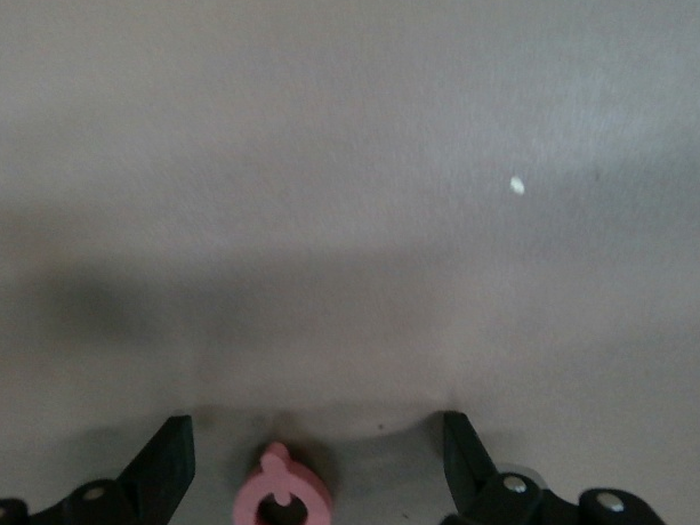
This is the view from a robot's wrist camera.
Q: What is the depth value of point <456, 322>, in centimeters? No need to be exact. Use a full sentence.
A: Along the camera's viewing axis, point <456, 322> is 14 centimeters out.
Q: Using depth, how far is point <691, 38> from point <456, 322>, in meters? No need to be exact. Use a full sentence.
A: The vector from point <691, 38> to point <456, 322> has a length of 0.11 meters.
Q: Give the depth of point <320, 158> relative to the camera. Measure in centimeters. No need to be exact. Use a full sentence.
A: In camera coordinates, point <320, 158> has a depth of 14 centimeters.
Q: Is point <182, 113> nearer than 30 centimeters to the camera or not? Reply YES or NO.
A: YES
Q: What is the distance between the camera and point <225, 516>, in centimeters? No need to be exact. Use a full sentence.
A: Point <225, 516> lies at roughly 16 centimeters from the camera.
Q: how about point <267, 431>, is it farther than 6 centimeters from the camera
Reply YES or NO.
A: YES
